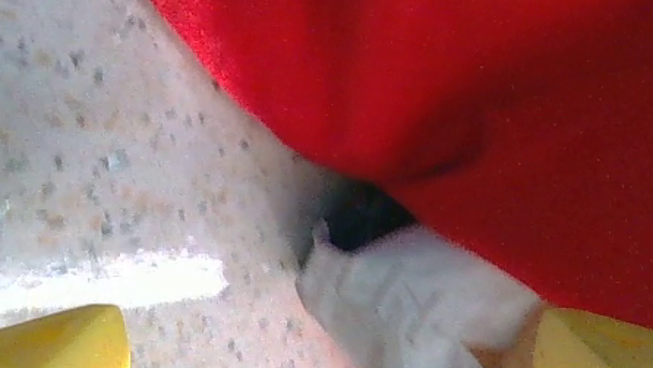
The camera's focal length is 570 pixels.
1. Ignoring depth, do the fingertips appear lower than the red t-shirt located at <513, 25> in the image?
Yes.
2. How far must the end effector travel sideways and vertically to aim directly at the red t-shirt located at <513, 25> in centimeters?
3.9 centimeters right, 3.6 centimeters up.
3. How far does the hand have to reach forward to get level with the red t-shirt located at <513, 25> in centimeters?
5.4 centimeters.
